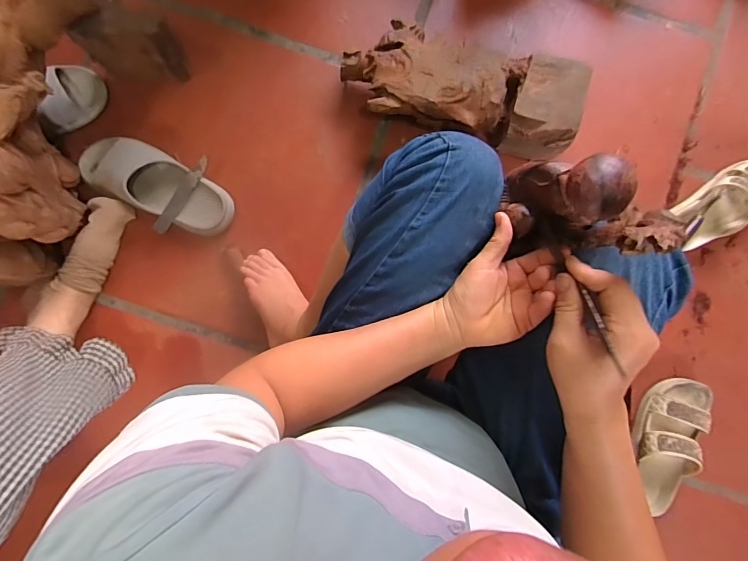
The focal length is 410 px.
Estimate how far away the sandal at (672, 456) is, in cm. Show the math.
Opposite edges: (681, 378), (654, 517)
Physical size ≈ 22.6 cm
Size in pixels = √((681 - 654)² + (517 - 378)²) = 142 px
Distance = focal length × physical size / size in pixels = 410 × 22.6 / 142 = 65.3 cm
